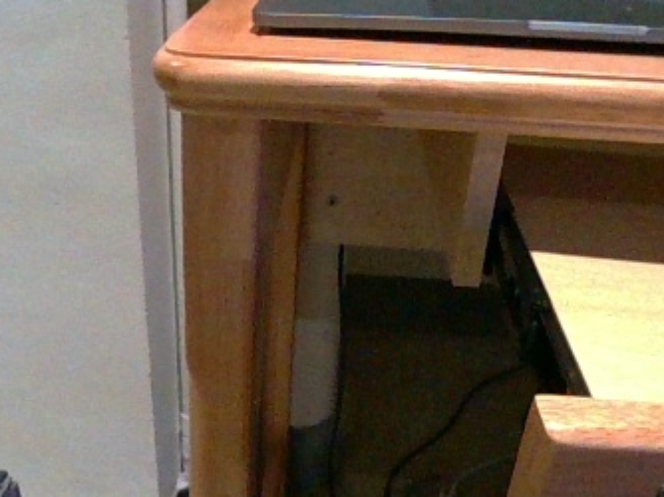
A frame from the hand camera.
Compared to point (370, 98), how much farther from the lens is point (56, 142)? Report lengths in centimeters. Number only.
33.4
Where along the depth axis is point (269, 221), counting from the camera? Report lengths in centimeters. Number only.
41.8
Out of point (24, 26) and point (162, 332), which is closer in?
point (24, 26)
How much distance lies between point (144, 136) and point (162, 332), point to point? Report lengths in centimeters. Number only.
20.2
What is the true 3D distance from point (370, 98) to point (52, 384)? Report lengths in centimeters. Number only.
56.9
What is the true 3D distance from point (24, 26) to point (56, 142)? Report lengths in centimeters. Number only.
9.4
Depth estimate for point (52, 384), please. Report lengths in centimeters. Number only.
78.0
